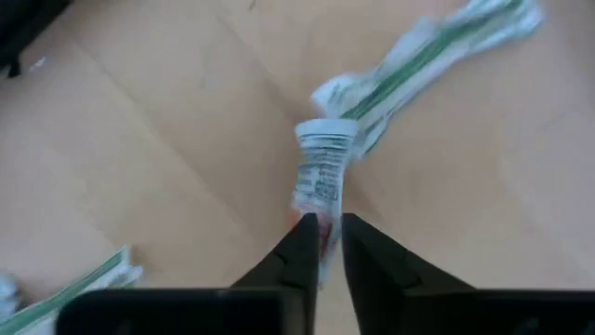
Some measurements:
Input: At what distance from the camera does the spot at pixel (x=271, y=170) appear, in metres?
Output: ~0.133 m
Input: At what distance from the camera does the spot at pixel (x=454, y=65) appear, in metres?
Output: ~0.123 m
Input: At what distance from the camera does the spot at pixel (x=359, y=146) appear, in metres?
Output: ~0.127 m
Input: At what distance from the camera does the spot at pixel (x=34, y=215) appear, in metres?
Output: ~0.131 m
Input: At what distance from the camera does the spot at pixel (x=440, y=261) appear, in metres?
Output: ~0.136 m
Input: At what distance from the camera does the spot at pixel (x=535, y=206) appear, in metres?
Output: ~0.133 m
